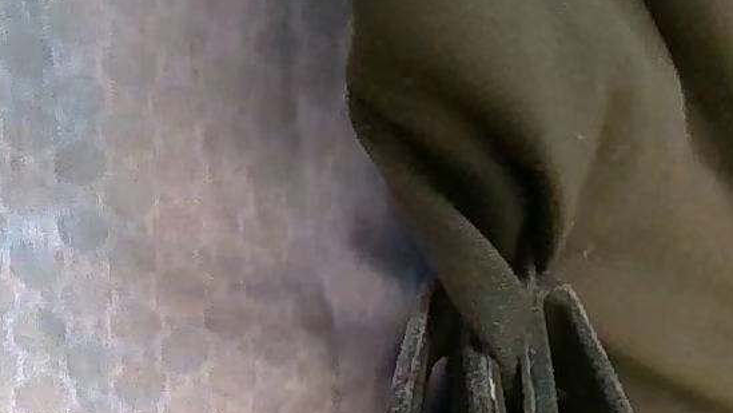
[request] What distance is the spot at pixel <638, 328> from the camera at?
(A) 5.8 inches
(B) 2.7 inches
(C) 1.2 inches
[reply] (A)
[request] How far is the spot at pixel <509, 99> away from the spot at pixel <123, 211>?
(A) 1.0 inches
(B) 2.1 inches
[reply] (B)
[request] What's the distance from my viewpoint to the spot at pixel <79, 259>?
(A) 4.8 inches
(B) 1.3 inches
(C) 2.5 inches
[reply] (A)
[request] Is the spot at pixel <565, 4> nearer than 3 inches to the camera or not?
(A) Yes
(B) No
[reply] (B)
